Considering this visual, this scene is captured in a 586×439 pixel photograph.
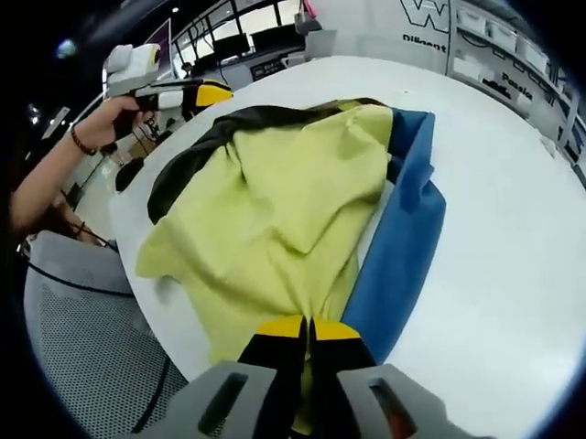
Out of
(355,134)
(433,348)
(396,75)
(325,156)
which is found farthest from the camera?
(396,75)

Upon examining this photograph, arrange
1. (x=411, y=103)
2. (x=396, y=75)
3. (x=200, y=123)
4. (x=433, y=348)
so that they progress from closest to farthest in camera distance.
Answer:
1. (x=433, y=348)
2. (x=411, y=103)
3. (x=200, y=123)
4. (x=396, y=75)

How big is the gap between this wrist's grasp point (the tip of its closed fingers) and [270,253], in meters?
0.051

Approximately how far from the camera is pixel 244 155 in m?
0.190

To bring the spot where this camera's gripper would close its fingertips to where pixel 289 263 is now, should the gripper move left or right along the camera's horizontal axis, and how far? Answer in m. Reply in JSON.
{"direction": "left", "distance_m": 0.021}

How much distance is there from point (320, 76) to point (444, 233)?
530 millimetres

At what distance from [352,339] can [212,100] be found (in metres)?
0.285

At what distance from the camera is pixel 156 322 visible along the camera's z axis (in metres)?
0.131

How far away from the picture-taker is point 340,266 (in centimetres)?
12.2

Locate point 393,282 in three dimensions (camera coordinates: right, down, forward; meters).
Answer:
(0.055, 0.033, 0.107)

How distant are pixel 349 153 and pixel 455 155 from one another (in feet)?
0.550

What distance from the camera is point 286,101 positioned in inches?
12.92

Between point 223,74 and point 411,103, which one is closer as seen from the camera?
point 411,103

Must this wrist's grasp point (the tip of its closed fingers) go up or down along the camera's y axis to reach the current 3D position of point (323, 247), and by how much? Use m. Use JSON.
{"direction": "up", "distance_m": 0.043}

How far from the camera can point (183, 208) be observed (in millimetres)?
136

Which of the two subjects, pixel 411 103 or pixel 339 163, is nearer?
pixel 339 163

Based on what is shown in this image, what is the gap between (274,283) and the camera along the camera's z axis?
0.120m

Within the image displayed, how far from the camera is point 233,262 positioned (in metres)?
0.122

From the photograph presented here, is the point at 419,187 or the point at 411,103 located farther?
the point at 411,103

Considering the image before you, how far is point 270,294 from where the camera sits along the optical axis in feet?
0.380

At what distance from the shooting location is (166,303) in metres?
0.141

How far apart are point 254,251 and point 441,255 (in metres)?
0.145

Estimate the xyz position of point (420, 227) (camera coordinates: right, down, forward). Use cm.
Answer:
(8.9, -0.1, 12.8)

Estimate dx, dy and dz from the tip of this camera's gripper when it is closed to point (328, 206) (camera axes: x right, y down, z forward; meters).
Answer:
(0.006, -0.071, 0.008)

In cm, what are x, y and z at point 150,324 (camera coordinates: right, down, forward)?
(-15.4, 9.6, 13.0)

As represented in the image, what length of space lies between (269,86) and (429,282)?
0.566 m

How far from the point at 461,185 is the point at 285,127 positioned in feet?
0.751
